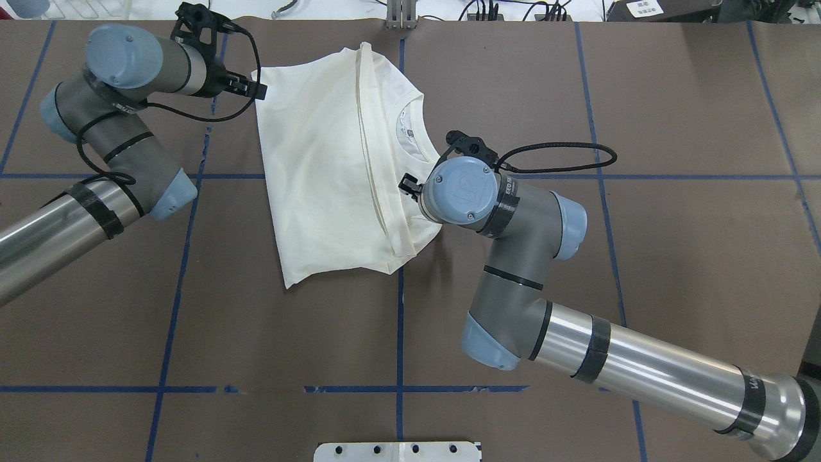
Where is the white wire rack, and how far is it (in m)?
(58, 9), 1.157 m
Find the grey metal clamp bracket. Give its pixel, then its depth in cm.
(400, 14), 99.0 cm
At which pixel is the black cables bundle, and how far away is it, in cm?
(555, 9), 112.7 cm
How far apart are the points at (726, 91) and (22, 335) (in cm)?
145.9
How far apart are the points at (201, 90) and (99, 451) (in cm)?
59.8
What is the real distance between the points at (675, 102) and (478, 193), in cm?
72.2
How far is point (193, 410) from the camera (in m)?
0.740
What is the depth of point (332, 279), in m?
0.824
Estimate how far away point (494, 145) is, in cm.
92.8
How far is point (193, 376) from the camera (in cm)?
76.1
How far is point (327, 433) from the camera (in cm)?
73.2
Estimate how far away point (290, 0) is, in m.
1.201
